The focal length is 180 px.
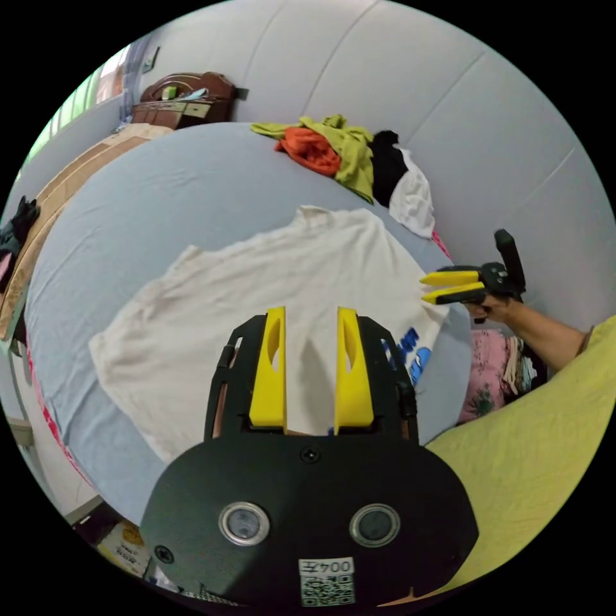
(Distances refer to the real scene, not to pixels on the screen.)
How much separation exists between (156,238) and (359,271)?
1.342ft

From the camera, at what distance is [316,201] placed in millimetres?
431

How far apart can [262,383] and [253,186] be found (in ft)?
1.569

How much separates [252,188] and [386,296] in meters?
0.410

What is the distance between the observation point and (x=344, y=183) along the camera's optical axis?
1.700 feet

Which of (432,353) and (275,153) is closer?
(432,353)

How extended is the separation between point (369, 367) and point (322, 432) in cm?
19.9

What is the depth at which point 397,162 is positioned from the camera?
1.596 feet

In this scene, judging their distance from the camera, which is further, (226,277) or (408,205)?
(408,205)

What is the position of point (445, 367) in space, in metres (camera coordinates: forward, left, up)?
(0.370, -0.336, -0.137)

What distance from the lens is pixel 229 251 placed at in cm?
27.8

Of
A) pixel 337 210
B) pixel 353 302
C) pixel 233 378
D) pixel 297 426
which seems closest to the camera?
pixel 233 378

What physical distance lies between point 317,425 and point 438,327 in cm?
38.4

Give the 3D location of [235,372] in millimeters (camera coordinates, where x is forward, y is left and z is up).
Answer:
(77, 36, -28)

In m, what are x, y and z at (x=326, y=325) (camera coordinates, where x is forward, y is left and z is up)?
(0.293, -0.024, -0.020)

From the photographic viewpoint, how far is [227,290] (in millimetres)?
252

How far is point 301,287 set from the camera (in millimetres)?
302

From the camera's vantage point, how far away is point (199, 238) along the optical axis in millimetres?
275

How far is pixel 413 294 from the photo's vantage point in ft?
1.333

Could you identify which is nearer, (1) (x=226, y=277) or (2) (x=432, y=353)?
(1) (x=226, y=277)

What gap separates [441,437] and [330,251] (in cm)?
48.1

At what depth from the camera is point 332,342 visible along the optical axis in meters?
0.285

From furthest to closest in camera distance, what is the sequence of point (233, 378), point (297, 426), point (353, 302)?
point (353, 302)
point (297, 426)
point (233, 378)
